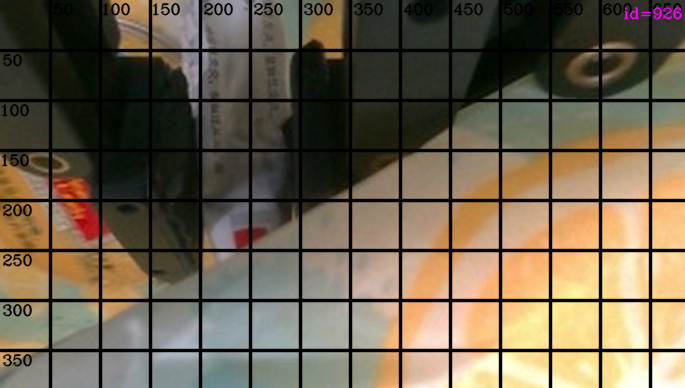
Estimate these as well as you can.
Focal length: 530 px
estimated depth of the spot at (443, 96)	7 centimetres
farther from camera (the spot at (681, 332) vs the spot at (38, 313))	the spot at (38, 313)
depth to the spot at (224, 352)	6 centimetres
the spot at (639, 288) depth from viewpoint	7 centimetres
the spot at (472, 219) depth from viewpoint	7 centimetres
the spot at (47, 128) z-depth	7 centimetres
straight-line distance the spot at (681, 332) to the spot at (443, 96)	5 centimetres
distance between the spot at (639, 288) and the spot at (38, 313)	17 centimetres
